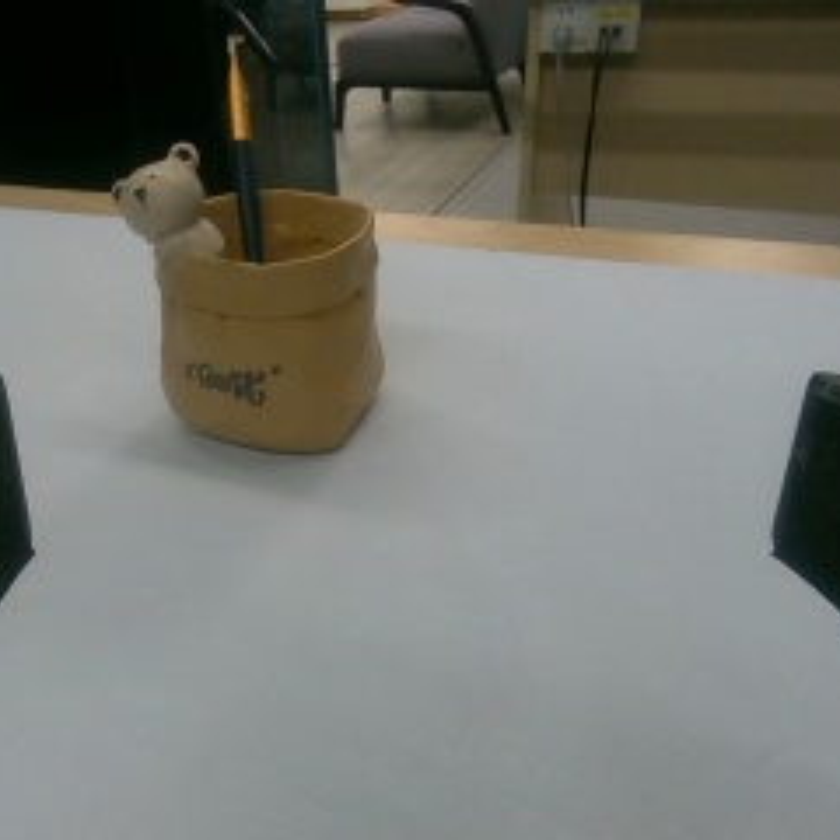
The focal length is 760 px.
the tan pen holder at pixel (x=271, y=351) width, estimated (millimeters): 75
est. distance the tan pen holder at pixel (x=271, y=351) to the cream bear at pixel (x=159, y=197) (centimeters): 6.1
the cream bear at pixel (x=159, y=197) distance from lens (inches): 9.5
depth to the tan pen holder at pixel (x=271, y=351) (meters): 0.257
